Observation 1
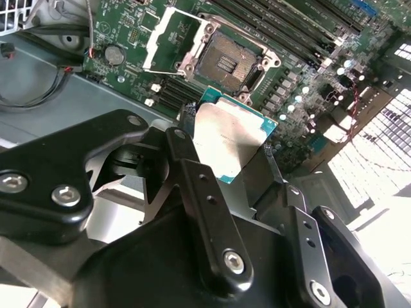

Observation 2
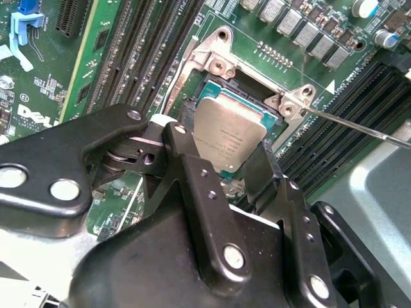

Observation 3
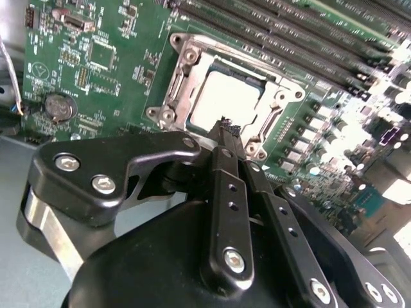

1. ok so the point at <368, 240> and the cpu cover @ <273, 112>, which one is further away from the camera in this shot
The point at <368, 240>.
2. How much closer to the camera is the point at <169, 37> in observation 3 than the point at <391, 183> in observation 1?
60 millimetres.
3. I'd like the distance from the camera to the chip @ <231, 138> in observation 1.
Around 148 millimetres.
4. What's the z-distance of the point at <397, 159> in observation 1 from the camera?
Around 233 millimetres.
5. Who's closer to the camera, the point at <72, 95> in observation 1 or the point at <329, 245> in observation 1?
The point at <329, 245> in observation 1.
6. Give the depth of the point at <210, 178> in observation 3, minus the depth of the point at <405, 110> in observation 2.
-45 millimetres.
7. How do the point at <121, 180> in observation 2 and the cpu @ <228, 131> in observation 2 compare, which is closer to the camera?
The cpu @ <228, 131> in observation 2.
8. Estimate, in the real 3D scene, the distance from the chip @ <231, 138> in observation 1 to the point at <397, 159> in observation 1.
Around 185 millimetres.
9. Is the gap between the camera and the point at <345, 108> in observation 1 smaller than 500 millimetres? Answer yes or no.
Yes.
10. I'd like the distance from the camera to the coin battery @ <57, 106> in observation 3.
Around 189 millimetres.
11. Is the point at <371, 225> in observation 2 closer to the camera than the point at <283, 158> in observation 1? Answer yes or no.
Yes.
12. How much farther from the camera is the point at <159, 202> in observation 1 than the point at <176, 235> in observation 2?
32 millimetres.
